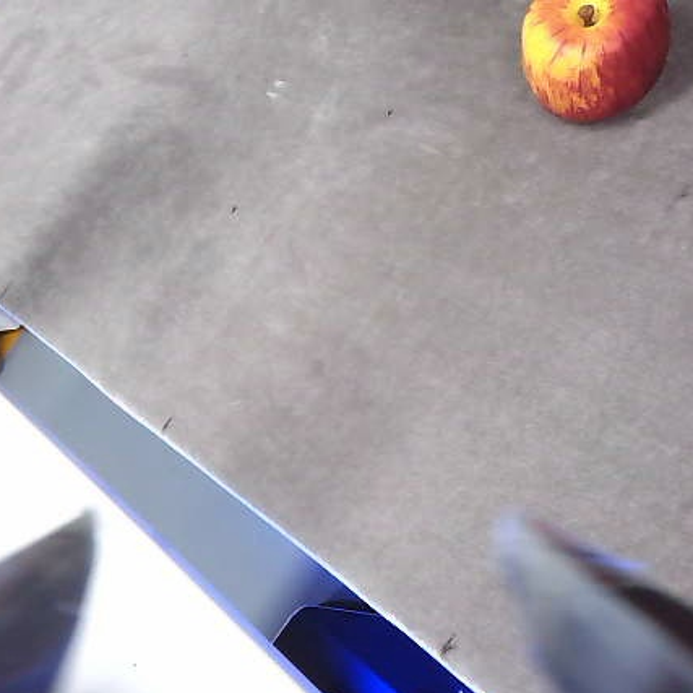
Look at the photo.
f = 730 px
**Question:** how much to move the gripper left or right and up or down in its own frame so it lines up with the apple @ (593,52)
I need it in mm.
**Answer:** Move the gripper 140 millimeters to the right and 95 millimeters up.

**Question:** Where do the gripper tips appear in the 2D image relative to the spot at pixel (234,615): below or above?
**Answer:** The gripper tips appear above the spot at pixel (234,615) in the 2D image.

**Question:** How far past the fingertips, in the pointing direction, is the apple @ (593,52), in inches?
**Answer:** About 10.8 inches.

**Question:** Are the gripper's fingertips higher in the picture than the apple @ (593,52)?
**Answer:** No.

